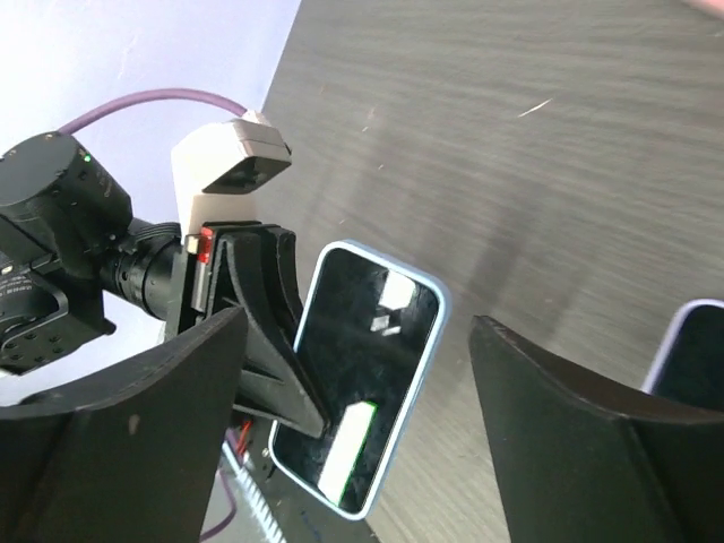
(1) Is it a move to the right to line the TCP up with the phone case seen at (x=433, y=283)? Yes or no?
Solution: Yes.
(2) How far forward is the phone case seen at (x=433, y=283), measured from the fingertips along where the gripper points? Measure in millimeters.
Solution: 48
